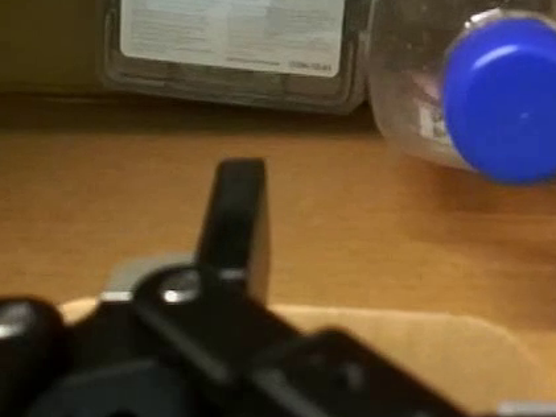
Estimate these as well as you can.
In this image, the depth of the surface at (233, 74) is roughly 35.1 cm.
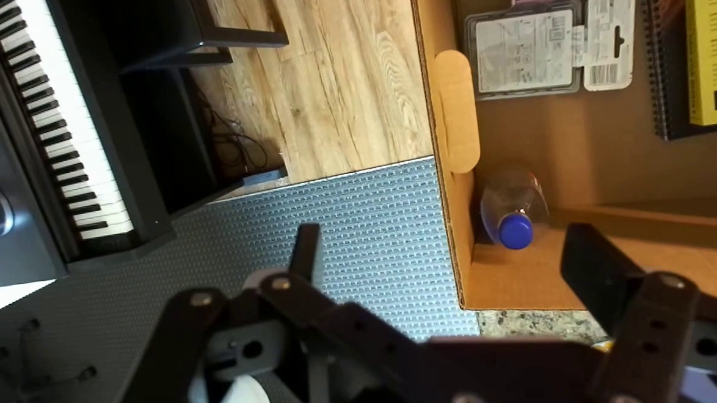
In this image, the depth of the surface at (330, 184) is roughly 161.1 cm.
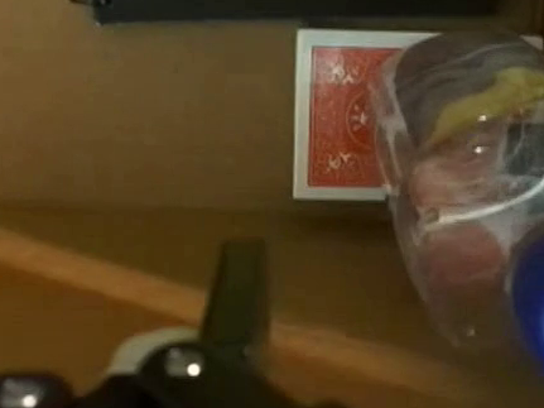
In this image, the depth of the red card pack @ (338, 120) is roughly 34.6 cm.
